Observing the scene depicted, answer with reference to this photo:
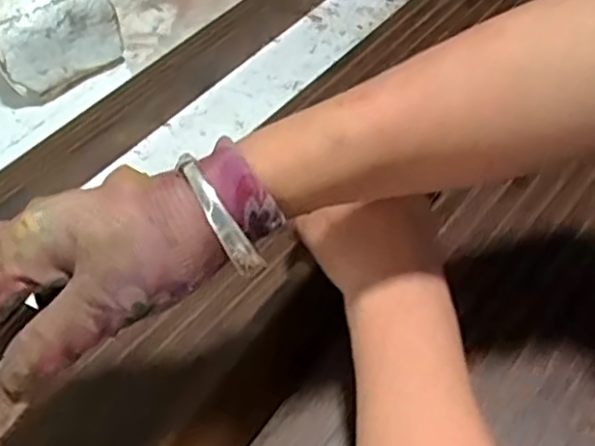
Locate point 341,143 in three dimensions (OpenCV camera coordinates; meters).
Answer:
(0.018, -0.034, 0.282)

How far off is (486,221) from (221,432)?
0.23 meters

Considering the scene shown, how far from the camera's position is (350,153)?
28.2cm

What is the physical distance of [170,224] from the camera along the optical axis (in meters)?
0.27

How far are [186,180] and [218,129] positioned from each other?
37.6cm

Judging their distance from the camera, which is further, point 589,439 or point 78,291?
point 589,439

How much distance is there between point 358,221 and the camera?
14.76 inches

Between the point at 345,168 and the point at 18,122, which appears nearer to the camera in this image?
the point at 345,168

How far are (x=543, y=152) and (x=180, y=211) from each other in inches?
6.44

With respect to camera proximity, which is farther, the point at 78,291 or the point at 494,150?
the point at 494,150

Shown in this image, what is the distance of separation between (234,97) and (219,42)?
0.189 feet

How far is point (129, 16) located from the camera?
0.78 m

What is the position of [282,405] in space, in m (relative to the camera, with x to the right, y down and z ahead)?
(-0.009, 0.110, 0.412)

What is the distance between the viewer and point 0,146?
25.73 inches

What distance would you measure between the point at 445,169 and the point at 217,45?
0.43m

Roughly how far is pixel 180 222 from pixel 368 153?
0.274 ft

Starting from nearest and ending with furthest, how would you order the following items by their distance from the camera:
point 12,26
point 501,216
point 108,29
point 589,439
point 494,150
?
point 494,150 → point 589,439 → point 501,216 → point 12,26 → point 108,29

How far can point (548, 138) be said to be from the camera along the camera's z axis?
299 mm

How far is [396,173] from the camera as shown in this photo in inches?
11.80

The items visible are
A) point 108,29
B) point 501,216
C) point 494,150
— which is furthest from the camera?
point 108,29

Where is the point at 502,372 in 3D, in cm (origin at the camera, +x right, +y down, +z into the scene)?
(12.5, 9.1, 42.3)

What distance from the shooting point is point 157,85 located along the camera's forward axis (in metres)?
0.63

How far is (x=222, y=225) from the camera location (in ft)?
0.91
